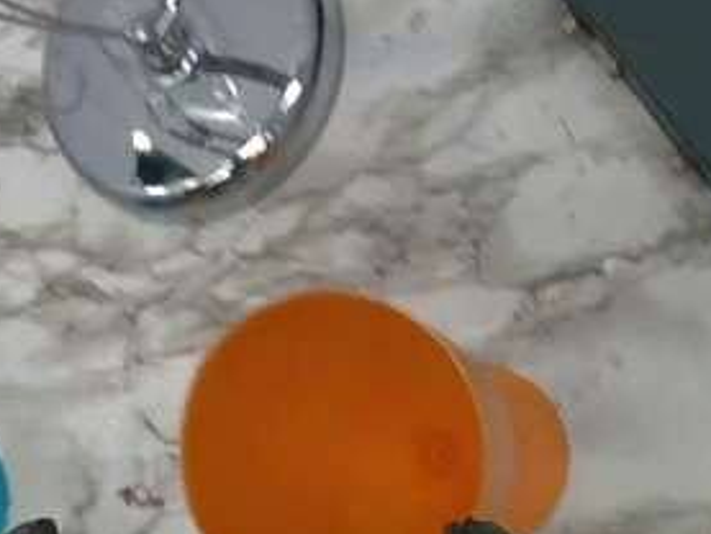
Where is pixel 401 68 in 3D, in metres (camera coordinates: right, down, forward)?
(0.019, -0.083, 0.444)

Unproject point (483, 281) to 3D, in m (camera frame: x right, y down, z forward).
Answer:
(0.051, 0.007, 0.415)

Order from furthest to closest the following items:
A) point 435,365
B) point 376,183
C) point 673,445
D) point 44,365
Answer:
point 44,365
point 376,183
point 673,445
point 435,365

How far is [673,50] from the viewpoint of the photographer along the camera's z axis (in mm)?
363

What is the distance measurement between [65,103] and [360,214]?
15.3cm

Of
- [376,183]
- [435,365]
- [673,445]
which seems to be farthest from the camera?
[376,183]

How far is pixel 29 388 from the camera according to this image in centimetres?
48.2

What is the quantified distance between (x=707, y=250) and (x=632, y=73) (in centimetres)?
7.4

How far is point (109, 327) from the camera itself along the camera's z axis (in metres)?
0.472

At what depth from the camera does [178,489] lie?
1.460 feet

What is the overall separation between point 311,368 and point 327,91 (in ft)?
0.625

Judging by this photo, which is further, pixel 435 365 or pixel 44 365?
pixel 44 365

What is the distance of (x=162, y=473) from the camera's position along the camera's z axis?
44.9cm

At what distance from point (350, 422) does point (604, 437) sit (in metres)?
0.122

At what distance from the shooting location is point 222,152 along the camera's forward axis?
1.471 ft

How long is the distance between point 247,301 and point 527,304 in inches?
4.86

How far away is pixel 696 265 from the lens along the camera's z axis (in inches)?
15.31

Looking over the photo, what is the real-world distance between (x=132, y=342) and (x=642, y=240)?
0.753ft

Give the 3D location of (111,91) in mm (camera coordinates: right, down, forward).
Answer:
(-112, -79, 468)

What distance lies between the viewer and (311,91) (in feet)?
1.448

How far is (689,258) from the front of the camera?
39.0cm

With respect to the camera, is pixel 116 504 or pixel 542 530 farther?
pixel 116 504

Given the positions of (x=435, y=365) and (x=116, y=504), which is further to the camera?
(x=116, y=504)
